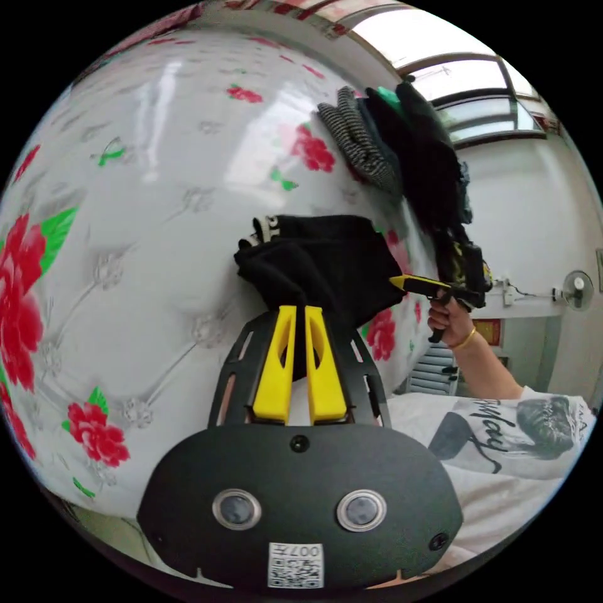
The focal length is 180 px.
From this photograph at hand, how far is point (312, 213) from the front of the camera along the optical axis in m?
0.287
